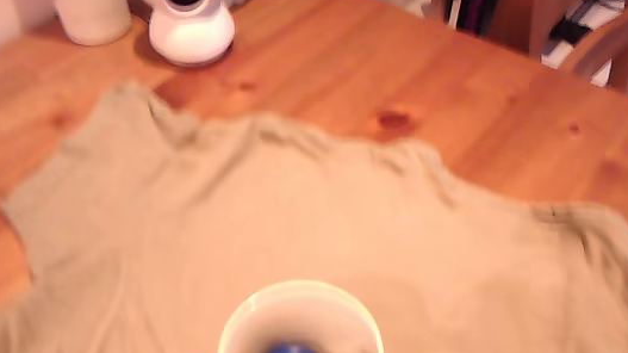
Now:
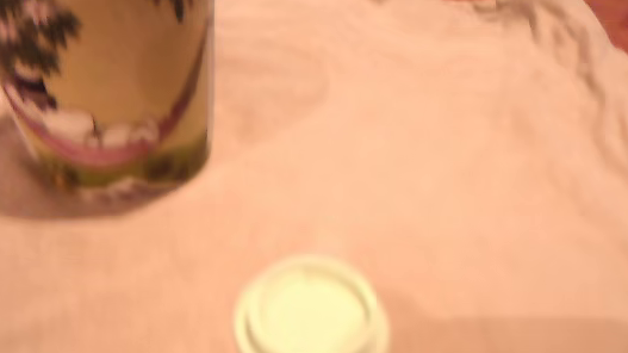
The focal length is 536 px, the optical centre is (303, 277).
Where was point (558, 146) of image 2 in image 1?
out of view
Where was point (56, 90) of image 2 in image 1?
out of view
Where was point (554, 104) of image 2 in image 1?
[606, 331]
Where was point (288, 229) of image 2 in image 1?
out of view
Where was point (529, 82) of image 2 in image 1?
[586, 307]
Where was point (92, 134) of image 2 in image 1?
out of view
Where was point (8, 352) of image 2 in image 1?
out of view
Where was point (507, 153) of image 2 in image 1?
out of view
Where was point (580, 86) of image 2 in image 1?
[626, 312]
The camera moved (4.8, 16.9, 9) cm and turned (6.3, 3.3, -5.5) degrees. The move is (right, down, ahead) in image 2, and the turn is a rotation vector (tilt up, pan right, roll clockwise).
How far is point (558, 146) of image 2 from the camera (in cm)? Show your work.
In image 1: out of view, so can't triangulate
Depth ≈ 23.6 cm
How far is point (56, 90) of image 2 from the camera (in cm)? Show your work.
In image 1: out of view, so can't triangulate
Depth ≈ 16.3 cm
